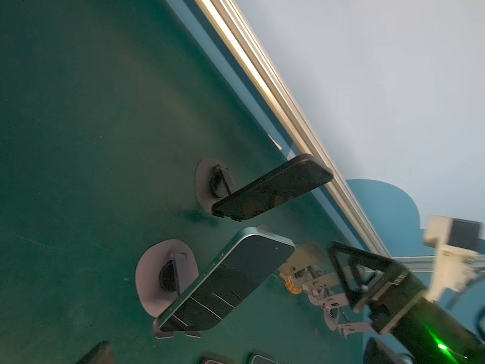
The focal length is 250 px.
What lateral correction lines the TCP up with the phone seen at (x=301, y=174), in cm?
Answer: 7.1 centimeters to the right
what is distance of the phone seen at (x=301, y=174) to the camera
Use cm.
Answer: 26.7 centimeters
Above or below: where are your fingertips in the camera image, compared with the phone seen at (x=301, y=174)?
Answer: below
